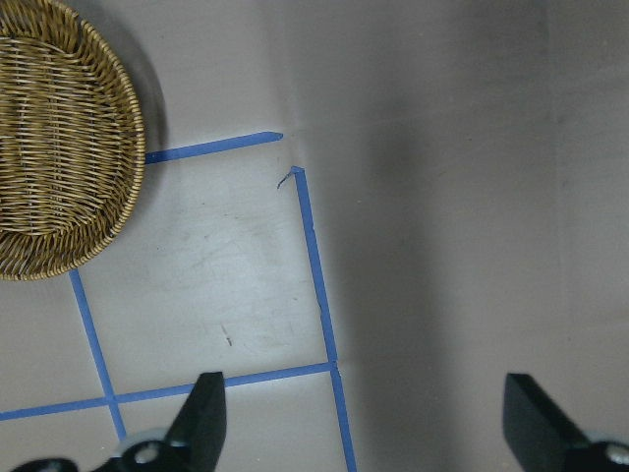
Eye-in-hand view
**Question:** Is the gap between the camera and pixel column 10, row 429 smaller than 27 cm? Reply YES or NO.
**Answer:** NO

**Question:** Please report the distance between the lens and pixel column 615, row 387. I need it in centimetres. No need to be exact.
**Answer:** 48 cm

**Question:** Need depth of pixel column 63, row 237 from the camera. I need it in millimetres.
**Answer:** 435 mm

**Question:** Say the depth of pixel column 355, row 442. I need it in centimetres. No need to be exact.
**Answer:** 49 cm

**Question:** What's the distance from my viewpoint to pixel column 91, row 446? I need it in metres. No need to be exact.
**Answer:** 0.50 m

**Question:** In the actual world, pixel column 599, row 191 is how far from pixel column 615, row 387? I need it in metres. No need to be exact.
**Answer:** 0.21 m

